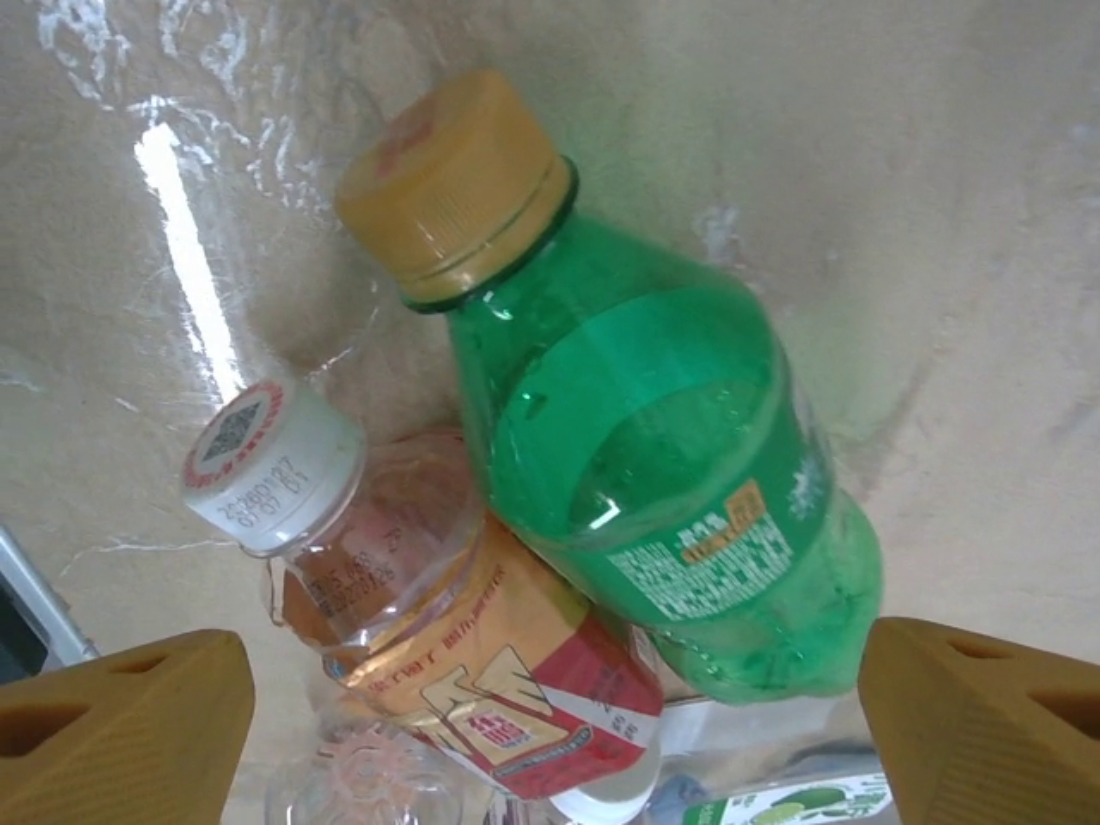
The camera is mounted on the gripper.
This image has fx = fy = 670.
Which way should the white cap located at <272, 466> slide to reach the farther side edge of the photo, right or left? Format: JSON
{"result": "right"}
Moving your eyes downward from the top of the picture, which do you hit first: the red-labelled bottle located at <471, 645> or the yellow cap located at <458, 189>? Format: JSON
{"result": "the yellow cap"}
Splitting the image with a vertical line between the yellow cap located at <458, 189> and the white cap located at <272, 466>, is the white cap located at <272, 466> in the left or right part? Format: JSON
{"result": "left"}
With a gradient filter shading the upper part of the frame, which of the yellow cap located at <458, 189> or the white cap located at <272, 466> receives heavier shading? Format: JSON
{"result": "the yellow cap"}
